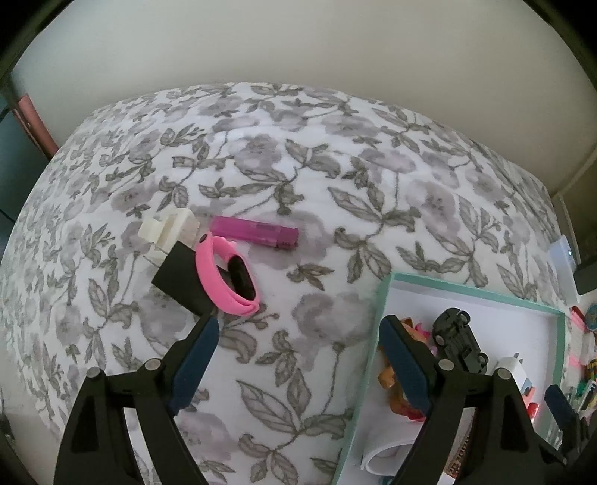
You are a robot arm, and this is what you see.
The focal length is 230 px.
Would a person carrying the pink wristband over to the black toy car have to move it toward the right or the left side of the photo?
Right.
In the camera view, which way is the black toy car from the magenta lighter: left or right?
Right.
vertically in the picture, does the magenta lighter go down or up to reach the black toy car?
Down.
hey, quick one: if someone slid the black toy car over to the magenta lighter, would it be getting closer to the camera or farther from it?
Farther.
